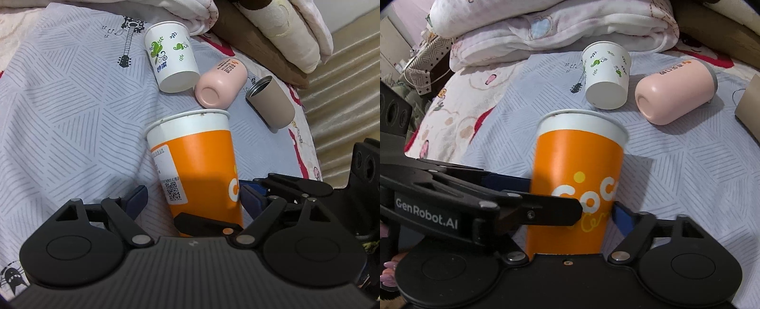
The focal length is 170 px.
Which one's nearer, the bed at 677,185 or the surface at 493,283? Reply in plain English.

Of the surface at 493,283 and the bed at 677,185, the one nearer the lens is the surface at 493,283.

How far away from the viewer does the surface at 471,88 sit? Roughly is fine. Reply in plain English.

From the viewpoint of this photo, the surface at 471,88 is 41 centimetres away.

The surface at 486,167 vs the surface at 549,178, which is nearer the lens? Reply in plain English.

Of the surface at 486,167 and the surface at 549,178, the lower depth value goes to the surface at 549,178.

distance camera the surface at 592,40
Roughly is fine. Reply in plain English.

The estimated depth of the surface at 592,40 from the camera is 29 centimetres.

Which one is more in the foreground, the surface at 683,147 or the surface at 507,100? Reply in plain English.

Out of the surface at 683,147 and the surface at 507,100, closest to the camera is the surface at 683,147.

